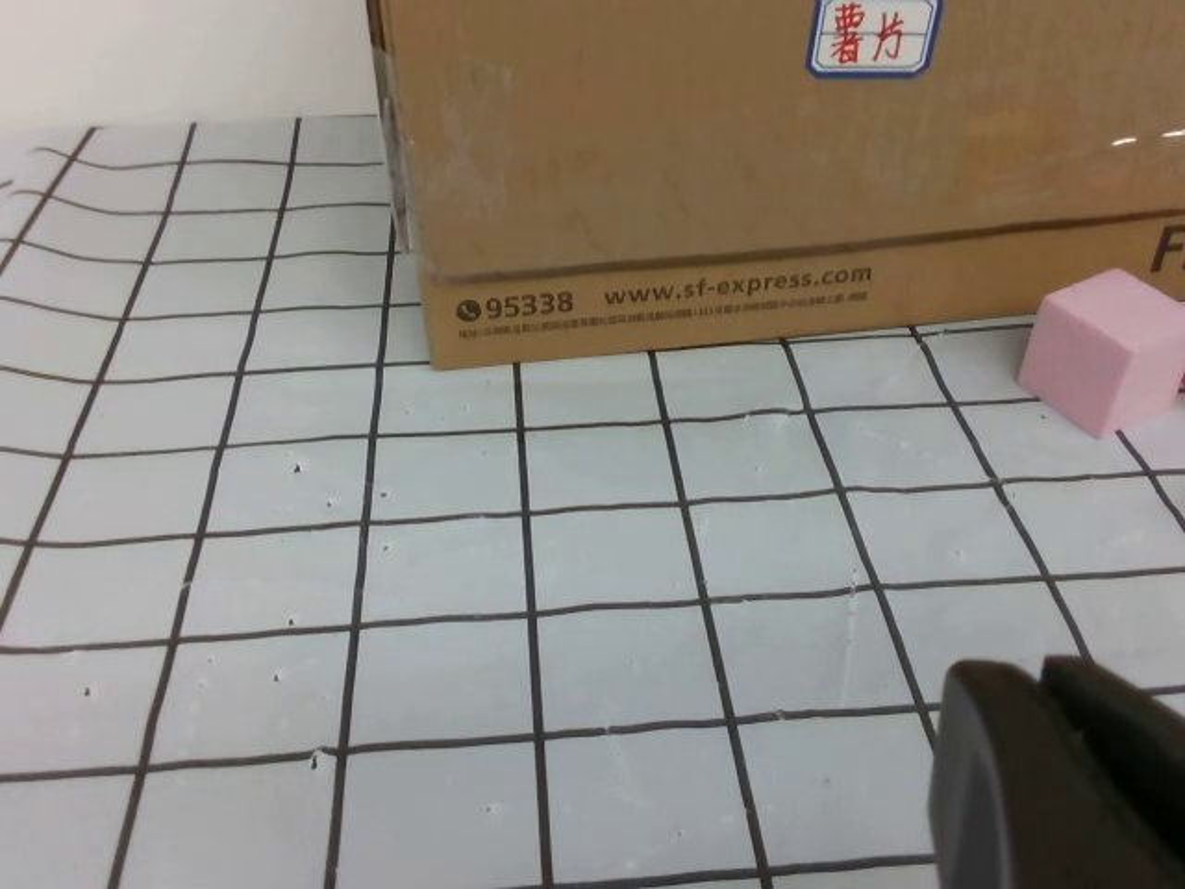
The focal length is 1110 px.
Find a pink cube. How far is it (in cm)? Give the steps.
Position in the image: (1104, 360)
Endpoints: (1074, 420), (1142, 284)
Apparent size = √((1142 − 1074)² + (420 − 284)²) = 152 px
Actual size ≈ 4.9 cm
Depth = focal length × actual size ÷ apparent size = 1110 × 4.9 ÷ 152 = 35.8 cm
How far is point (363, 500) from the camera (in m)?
0.35
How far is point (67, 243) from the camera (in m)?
0.47
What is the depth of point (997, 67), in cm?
34.4
